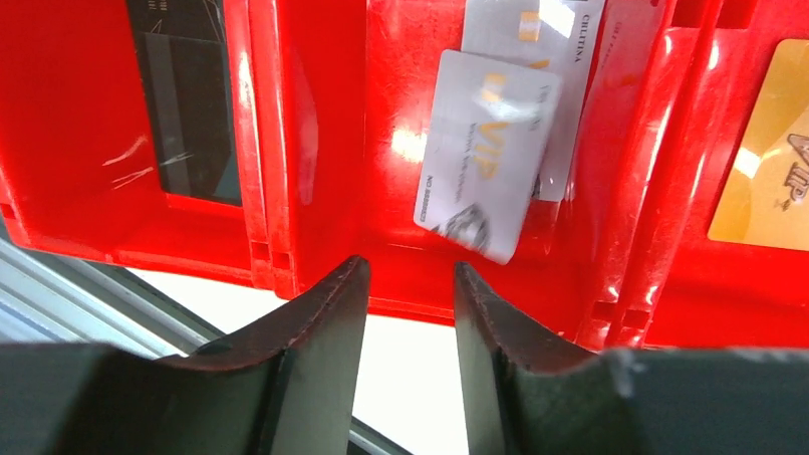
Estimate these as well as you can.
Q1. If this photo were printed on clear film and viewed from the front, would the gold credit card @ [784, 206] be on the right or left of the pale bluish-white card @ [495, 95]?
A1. right

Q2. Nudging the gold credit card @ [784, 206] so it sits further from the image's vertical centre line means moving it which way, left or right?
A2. right

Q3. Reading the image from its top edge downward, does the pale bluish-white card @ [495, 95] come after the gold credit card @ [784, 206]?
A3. no

